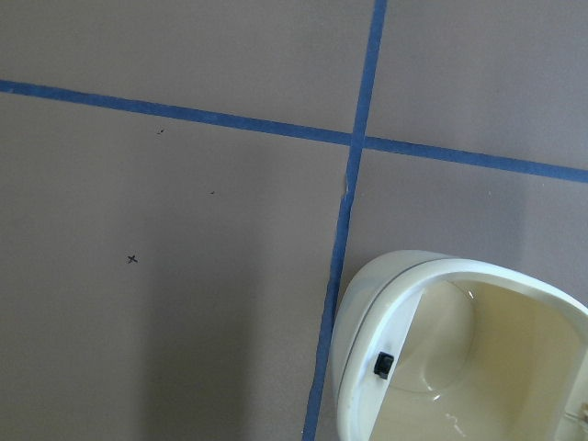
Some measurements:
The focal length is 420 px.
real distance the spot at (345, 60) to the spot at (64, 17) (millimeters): 234
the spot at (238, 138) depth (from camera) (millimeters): 348
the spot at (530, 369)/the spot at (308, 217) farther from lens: spot at (308, 217)
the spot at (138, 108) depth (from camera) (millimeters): 349
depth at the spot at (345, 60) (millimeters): 346
